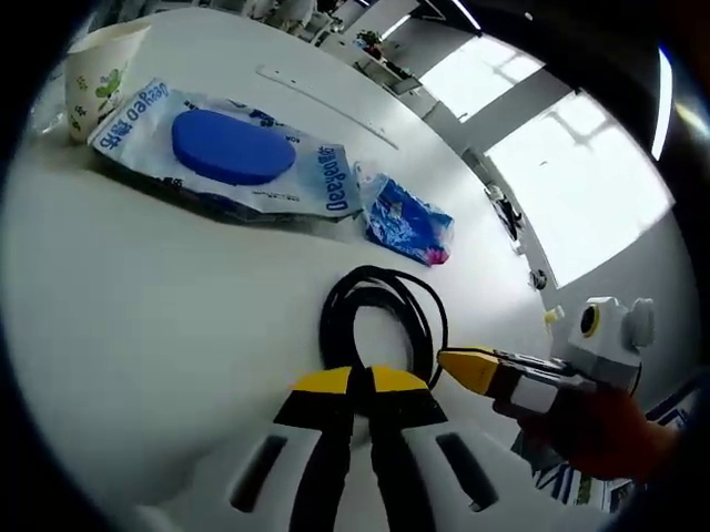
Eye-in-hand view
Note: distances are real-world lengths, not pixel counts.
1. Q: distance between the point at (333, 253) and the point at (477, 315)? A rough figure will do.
Approx. 243 mm.
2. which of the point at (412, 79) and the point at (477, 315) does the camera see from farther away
The point at (412, 79).
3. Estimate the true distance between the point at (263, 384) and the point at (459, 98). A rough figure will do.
Approx. 3846 mm.
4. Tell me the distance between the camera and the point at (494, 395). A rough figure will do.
Approx. 124 mm.
